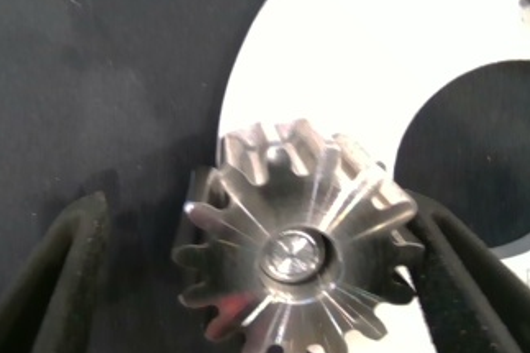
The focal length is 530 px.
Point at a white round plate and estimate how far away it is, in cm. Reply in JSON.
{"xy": [327, 35], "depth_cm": 12.2}
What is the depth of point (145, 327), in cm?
15.8
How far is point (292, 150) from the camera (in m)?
0.101
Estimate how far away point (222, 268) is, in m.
0.105
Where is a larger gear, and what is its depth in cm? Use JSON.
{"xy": [291, 256], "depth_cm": 10.6}
